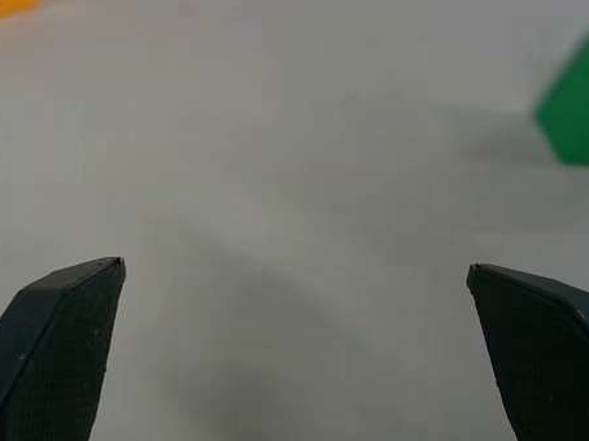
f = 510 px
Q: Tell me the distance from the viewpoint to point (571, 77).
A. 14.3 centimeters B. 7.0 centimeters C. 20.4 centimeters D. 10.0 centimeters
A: C. 20.4 centimeters
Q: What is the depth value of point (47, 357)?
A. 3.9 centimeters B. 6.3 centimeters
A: B. 6.3 centimeters
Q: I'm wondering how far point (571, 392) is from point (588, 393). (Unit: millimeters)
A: 3 millimeters
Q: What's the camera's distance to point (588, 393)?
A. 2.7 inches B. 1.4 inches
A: A. 2.7 inches
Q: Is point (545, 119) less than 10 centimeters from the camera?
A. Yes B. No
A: B. No
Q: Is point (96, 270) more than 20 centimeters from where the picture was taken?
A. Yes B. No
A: B. No
